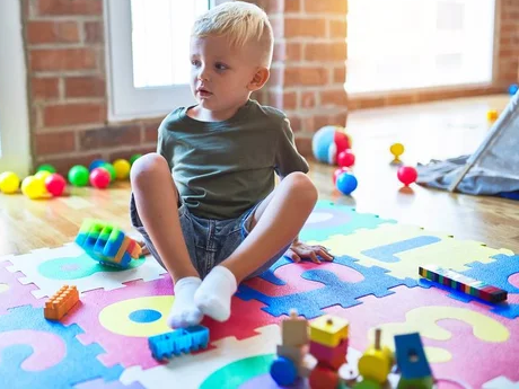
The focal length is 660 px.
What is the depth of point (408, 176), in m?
2.076
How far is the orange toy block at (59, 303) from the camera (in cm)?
113.2
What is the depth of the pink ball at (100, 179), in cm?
218.2
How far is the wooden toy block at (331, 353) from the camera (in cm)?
86.0
